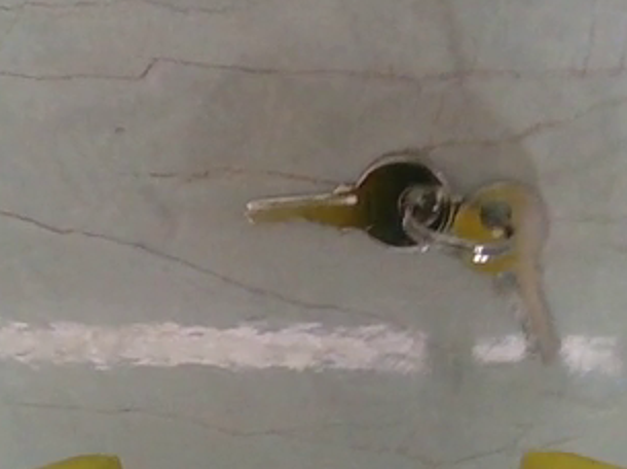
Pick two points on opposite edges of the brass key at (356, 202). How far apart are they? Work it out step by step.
True span: about 2.9 cm
Edges: (251, 202), (449, 202)
Span in the image = 449 - 251 = 198 px
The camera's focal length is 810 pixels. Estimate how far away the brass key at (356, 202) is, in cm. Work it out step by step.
Depth = focal length * true span / span in the image = 810 * 2.9 / 198 = 11.9 cm
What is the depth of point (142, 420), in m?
0.14
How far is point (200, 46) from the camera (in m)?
0.11
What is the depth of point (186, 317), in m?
0.13
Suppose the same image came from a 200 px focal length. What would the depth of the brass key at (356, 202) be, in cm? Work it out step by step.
Depth = focal length * true span / span in the image = 200 * 2.9 / 198 = 2.9 cm
